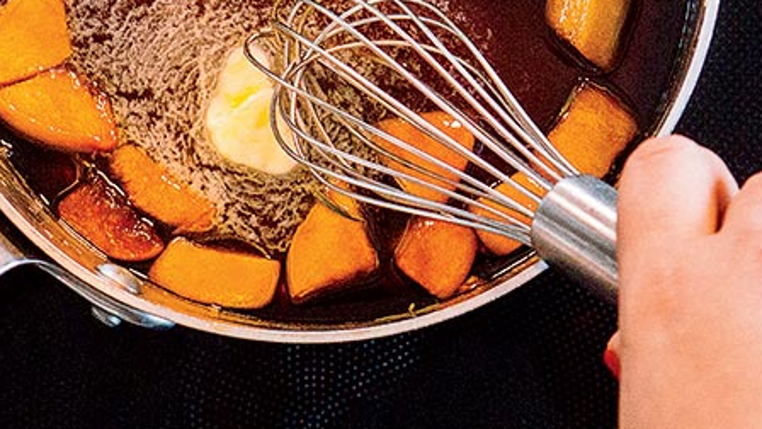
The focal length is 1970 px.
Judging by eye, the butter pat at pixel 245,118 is 49.3 cm from the camera.
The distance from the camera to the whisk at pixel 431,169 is 48.6 cm.
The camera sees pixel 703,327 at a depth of 39.1 cm.
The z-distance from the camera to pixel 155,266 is 49.6 cm.
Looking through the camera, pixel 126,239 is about 49.8 cm away.
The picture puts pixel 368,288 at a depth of 49.9 cm.
